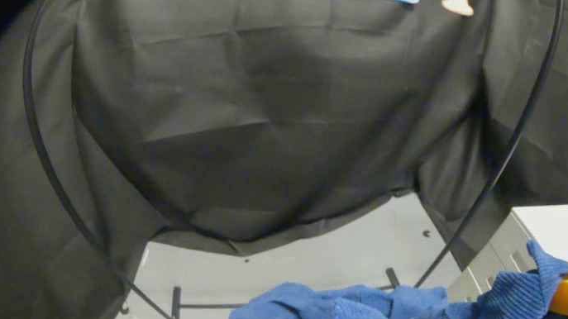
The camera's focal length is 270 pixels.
Pixel (403, 90) or the pale grey floor at pixel (341, 258): which one is nearer the camera?
Options: the pale grey floor at pixel (341, 258) | pixel (403, 90)
Answer:
pixel (403, 90)
I want to know how far pixel (195, 120) is from the camera.
Options: 48.4 centimeters | 142.7 centimeters | 83.1 centimeters
Answer:
83.1 centimeters
How far is the pale grey floor at pixel (341, 258) from pixel (403, 90)?
Options: 80.2 centimeters | 146.2 centimeters
Answer:
80.2 centimeters
Say whether pixel (485, 211) is located less than 40 centimeters from the camera that shot this.
Options: No | Yes
Answer:
No
Length of the straight line joining pixel (485, 211) and pixel (195, 120)?
Options: 126.6 centimeters | 207.8 centimeters
Answer:
126.6 centimeters
Not the pixel distance, the real one: how far is pixel (341, 277) from pixel (250, 268)?
Options: 21.9 centimeters | 37.4 centimeters
Answer:
37.4 centimeters
